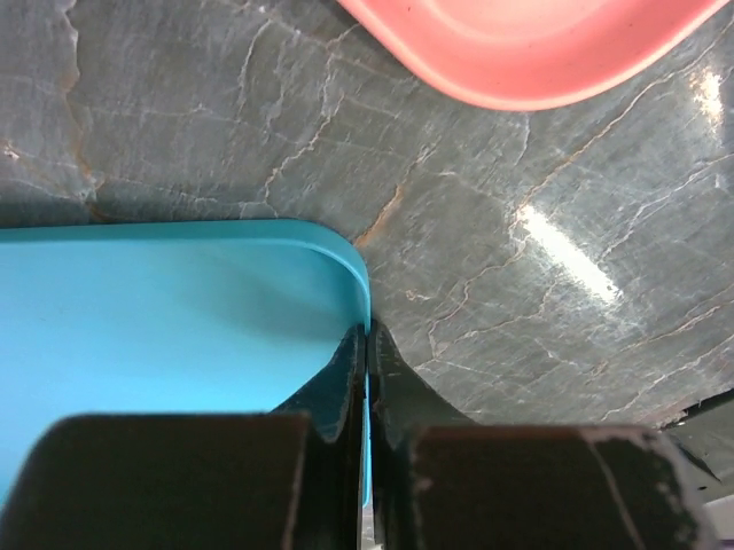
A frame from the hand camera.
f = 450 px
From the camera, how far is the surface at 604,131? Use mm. Approximately 107 mm
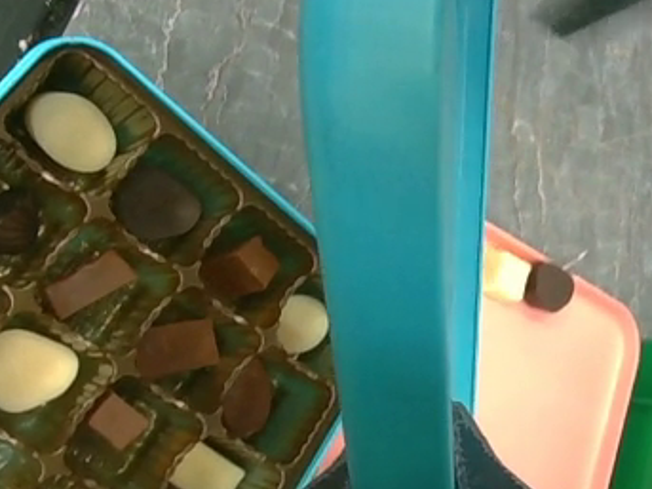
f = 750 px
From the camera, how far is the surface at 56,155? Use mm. Approximately 316 mm
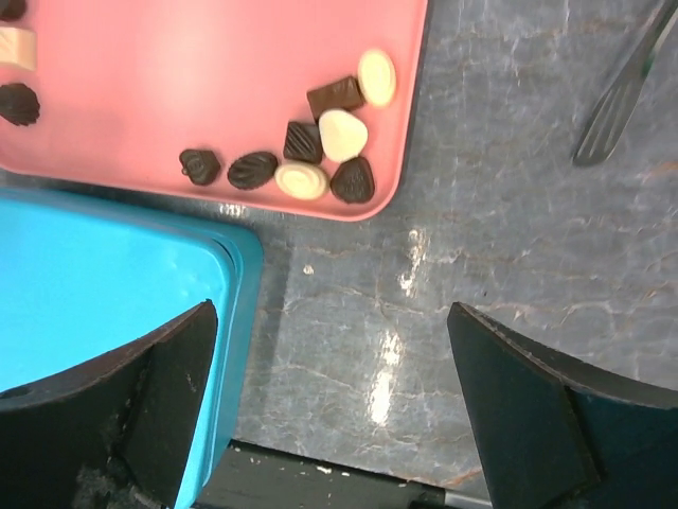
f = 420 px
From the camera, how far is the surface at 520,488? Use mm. Approximately 93 mm
